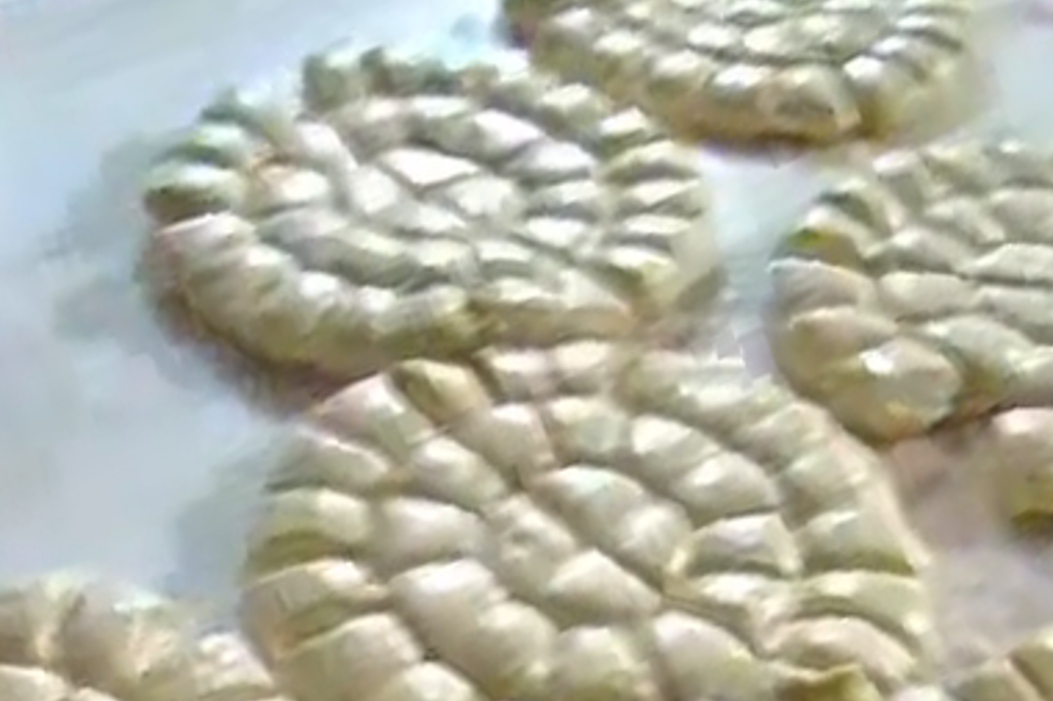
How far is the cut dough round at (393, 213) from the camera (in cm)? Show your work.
Edges: (146, 253), (701, 170)
Real span ≈ 29.1 cm
Span in pixels = √((701 - 146)² + (253 - 170)²) = 561 px
Focal length ≈ 1860 px
Depth = focal length · real span / span in pixels = 1860 · 29.1 / 561 = 96.5 cm
